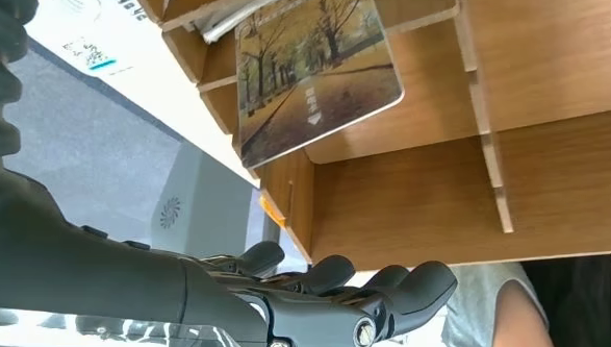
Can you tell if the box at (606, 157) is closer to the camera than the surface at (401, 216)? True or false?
true
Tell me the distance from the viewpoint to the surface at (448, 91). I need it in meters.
0.194
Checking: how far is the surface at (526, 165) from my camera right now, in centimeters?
19.2
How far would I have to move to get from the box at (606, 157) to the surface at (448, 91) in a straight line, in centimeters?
6.9
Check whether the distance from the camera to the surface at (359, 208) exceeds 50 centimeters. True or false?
false
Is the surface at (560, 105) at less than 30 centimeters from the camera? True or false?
true
